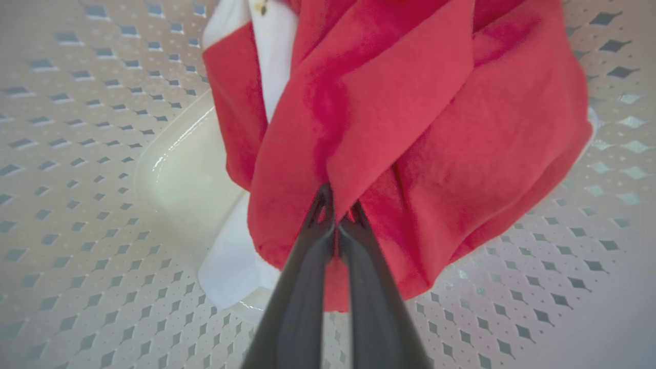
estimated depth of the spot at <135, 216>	17 cm
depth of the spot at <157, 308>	15 cm
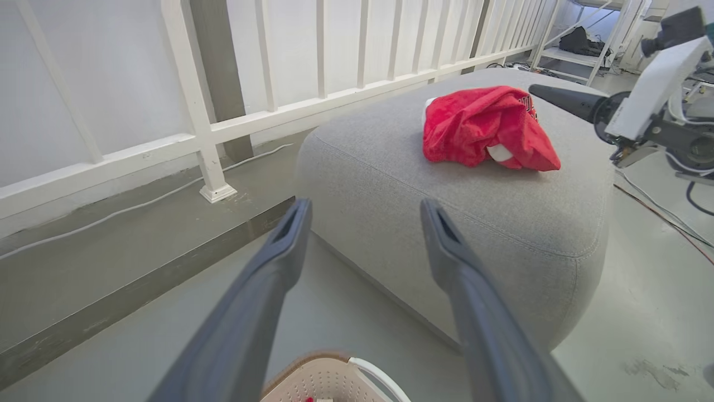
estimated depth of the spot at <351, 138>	49 cm
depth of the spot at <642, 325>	59 cm
